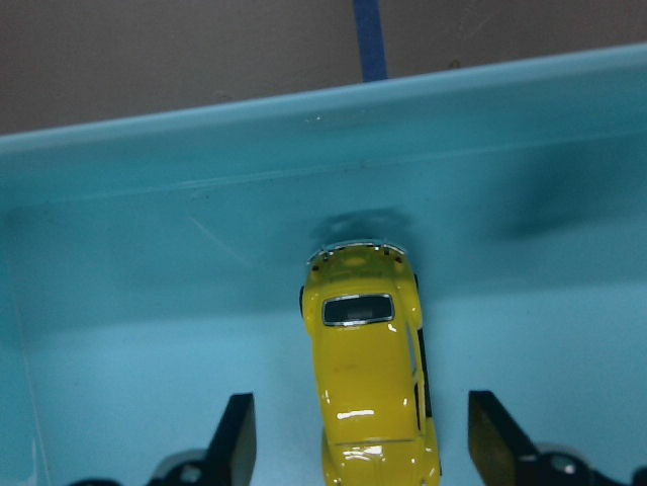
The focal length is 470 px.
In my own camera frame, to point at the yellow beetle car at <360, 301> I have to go up.
